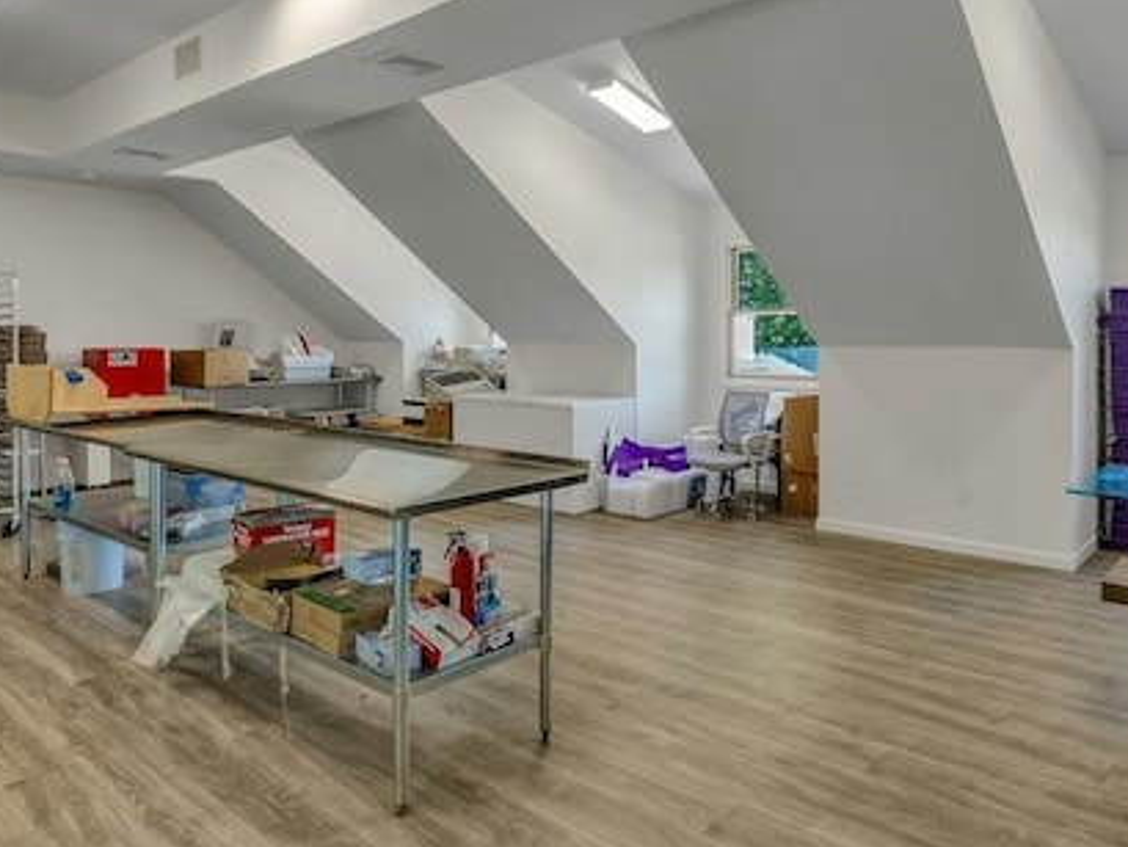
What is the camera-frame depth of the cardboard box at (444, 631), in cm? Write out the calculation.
Edge pixels: (410, 637), (480, 637)
True span parallel to the image plane ≈ 21.0 cm
Span in the image = 480 − 410 = 70 px
Focal length ≈ 880 px
Depth = focal length × true span / span in the image = 880 × 21.0 / 70 = 264.0 cm
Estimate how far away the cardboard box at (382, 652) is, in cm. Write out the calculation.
Edge pixels: (354, 652), (421, 652)
True span parallel to the image plane ≈ 19.7 cm
Span in the image = 421 − 354 = 67 px
Depth = focal length × true span / span in the image = 880 × 19.7 / 67 = 258.7 cm
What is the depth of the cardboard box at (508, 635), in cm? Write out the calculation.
Edge pixels: (480, 642), (537, 622)
True span parallel to the image plane ≈ 19.2 cm
Span in the image = √((537 − 480)² + (642 − 622)²) = 60 px
Depth = focal length × true span / span in the image = 880 × 19.2 / 60 = 281.6 cm
